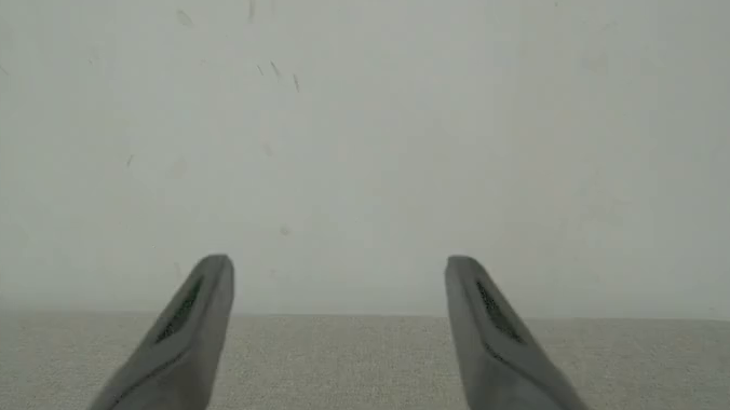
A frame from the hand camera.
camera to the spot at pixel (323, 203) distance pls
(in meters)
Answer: 0.532 meters, roughly.
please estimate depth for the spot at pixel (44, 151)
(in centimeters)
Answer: The depth is 52.7 centimeters.
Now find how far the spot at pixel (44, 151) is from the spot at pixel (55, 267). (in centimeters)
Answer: Straight line: 14.0 centimeters.
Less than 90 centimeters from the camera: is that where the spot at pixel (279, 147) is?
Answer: yes
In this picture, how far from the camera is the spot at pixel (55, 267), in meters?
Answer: About 0.586 meters.
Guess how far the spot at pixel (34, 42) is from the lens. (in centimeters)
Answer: It's 48.1 centimeters away.
